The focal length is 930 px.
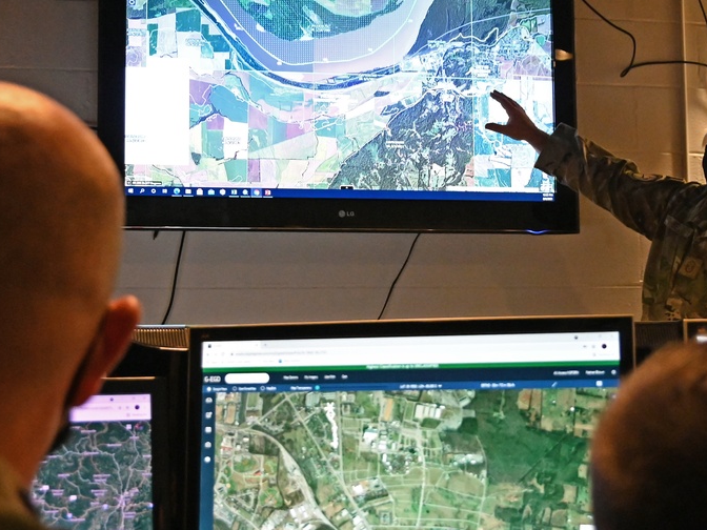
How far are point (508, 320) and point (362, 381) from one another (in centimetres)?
19

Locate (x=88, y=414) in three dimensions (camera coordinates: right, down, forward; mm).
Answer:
(-327, 185, 1164)

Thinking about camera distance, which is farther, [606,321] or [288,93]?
[288,93]

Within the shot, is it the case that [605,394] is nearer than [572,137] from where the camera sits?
Yes

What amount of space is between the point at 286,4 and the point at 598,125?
116cm

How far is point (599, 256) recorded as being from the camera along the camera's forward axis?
10.5 ft

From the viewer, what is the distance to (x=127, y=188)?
278 centimetres

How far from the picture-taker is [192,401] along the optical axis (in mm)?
1119

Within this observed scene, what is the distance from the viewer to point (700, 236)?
2.81 m

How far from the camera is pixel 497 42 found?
2969 millimetres

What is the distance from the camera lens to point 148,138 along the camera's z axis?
2.79m

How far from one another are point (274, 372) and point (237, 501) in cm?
16

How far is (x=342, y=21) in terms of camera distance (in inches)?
114

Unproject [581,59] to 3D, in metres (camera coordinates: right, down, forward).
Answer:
(0.80, -0.72, 3.22)

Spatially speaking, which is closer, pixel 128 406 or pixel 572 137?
pixel 128 406

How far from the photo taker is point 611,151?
10.5 ft

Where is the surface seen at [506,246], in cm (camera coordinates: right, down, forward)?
(52, -6, 317)

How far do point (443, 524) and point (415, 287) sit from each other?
6.79 feet

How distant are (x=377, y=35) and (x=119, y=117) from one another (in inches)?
32.8

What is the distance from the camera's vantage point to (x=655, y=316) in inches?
116

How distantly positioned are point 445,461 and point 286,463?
0.19 meters
